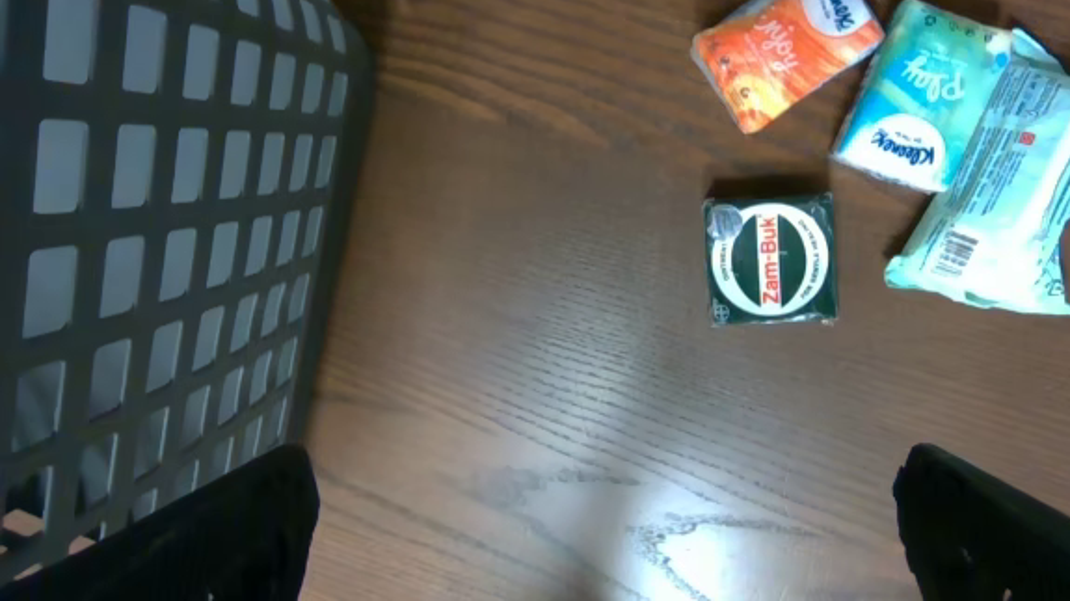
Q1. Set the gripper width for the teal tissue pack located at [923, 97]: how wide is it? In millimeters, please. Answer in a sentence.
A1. My estimate is 52 mm.

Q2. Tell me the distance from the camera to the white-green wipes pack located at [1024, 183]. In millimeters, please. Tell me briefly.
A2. Approximately 259 mm.

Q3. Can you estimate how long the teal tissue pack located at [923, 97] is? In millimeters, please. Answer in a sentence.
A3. It measures roughly 76 mm.

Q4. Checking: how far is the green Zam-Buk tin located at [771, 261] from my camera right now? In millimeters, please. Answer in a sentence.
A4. The green Zam-Buk tin located at [771, 261] sits about 295 mm away.

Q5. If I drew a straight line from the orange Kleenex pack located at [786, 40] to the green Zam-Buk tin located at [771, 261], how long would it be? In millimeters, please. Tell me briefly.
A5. Roughly 102 mm in a straight line.

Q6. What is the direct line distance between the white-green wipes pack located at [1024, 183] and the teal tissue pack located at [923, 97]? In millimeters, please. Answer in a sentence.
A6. They're about 56 mm apart.

